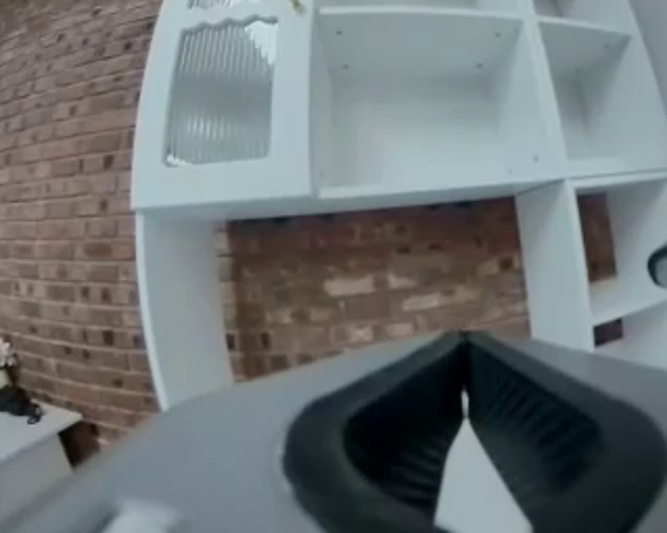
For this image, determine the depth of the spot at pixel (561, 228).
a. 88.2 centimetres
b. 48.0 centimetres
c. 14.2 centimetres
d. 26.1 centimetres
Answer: b
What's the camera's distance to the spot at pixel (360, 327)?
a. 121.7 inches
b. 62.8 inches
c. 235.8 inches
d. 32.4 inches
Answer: d
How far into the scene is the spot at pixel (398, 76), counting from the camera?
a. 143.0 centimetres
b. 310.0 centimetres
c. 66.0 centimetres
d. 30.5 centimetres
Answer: c
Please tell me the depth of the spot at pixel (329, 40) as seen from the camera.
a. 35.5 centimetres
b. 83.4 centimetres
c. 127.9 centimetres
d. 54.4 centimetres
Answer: d
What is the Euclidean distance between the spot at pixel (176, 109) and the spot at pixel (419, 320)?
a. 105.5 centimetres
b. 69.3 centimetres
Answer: b
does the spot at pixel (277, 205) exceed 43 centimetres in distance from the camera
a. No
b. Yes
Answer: b
